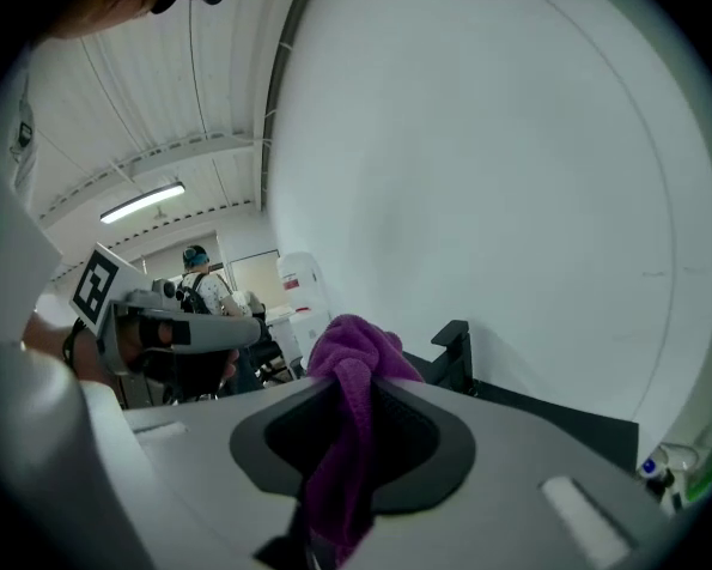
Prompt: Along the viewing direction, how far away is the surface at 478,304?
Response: Roughly 36.4 centimeters.

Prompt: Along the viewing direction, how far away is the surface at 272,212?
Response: Roughly 269.4 centimeters.

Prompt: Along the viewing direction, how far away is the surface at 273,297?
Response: Roughly 331.5 centimeters.

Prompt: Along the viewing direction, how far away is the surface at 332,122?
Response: Roughly 62.8 centimeters.

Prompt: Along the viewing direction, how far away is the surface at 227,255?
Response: Roughly 319.3 centimeters.

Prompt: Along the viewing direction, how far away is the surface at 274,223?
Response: Roughly 276.9 centimeters.

